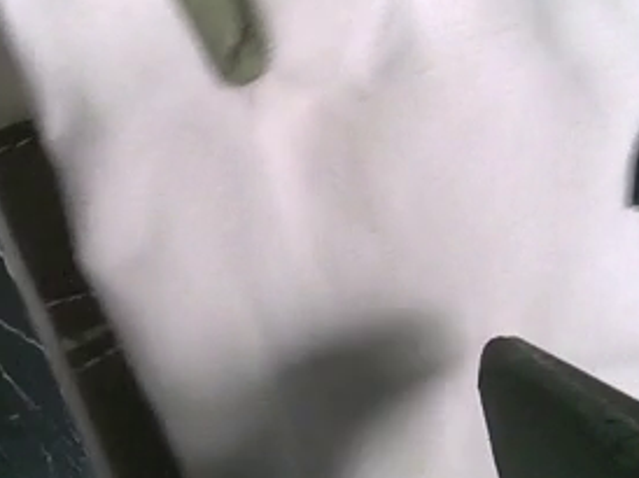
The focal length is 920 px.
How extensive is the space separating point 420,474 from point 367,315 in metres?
0.029

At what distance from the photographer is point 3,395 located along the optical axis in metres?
0.347

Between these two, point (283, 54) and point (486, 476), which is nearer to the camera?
point (283, 54)

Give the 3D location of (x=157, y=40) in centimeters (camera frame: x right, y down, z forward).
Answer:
(-2.2, -2.7, 12.3)

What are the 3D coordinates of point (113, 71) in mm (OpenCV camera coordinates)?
(-27, -22, 119)

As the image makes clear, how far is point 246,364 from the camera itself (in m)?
0.133

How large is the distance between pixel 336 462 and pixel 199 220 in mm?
45

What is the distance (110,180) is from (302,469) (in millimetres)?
53

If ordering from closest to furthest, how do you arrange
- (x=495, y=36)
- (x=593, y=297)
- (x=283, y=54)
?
(x=283, y=54), (x=495, y=36), (x=593, y=297)

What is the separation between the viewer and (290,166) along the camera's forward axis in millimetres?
137

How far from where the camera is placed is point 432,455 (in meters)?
0.155

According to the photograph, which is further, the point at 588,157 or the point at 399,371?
the point at 588,157

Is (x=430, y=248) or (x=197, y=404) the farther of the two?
(x=430, y=248)

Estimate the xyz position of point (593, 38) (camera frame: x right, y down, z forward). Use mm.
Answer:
(48, -36, 169)

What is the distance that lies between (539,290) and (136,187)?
0.270 ft

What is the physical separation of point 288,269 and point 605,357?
0.255 ft

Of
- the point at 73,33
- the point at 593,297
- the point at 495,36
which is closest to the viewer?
the point at 73,33

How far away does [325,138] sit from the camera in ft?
0.462

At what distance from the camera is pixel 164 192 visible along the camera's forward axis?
12.5 cm

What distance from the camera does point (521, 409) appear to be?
0.450 ft

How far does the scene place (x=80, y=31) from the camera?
0.378 ft

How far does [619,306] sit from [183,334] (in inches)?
3.76

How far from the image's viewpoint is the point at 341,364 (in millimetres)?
143
